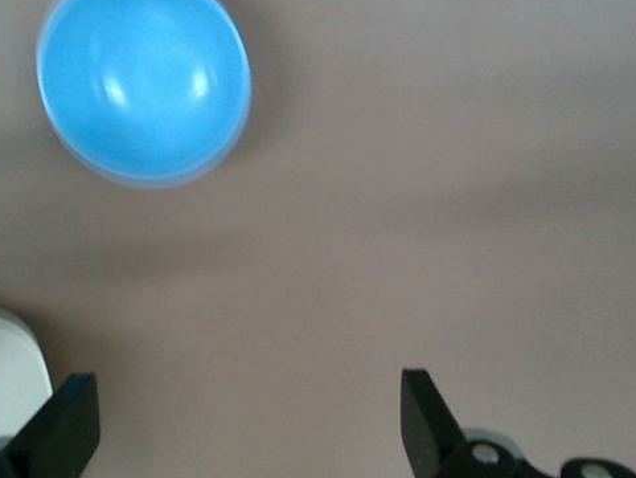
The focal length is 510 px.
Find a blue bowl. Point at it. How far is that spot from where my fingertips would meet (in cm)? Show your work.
Where the fingertips would meet: at (252, 381), depth ≈ 16.4 cm
Blue bowl: at (143, 72), depth ≈ 37.3 cm
Ahead = object depth - fingertip depth = 37.3 - 16.4 = 20.9 cm
Right of the fingertips ≈ -9.2 cm
Down from the fingertips ≈ -14.6 cm
Distance = sqrt(ahead^2 + right^2 + down^2) = sqrt(20.9^2 + (-9.2)^2 + (-14.6)^2) = 27.1 cm
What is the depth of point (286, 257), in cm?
42.6
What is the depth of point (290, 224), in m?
0.42
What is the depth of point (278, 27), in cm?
37.9
